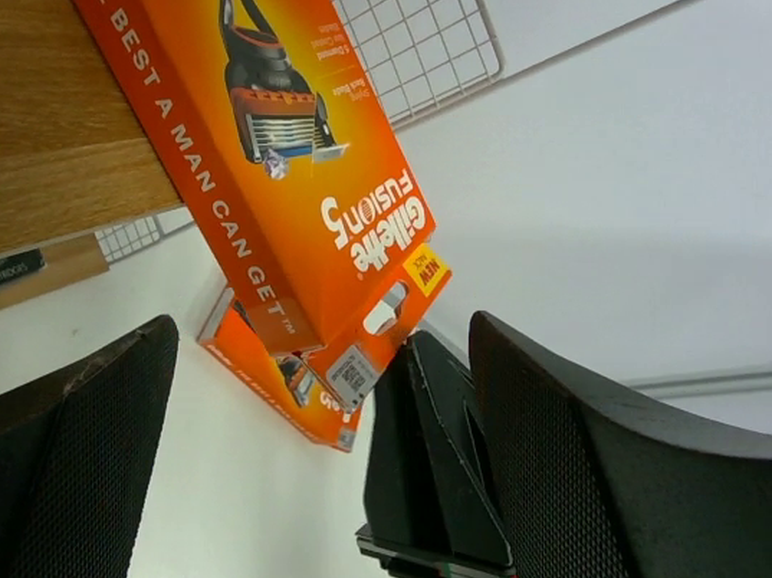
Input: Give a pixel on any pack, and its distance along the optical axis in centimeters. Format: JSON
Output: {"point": [259, 124], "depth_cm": 17.5}
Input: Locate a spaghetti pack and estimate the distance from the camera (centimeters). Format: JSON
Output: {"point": null, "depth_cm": null}
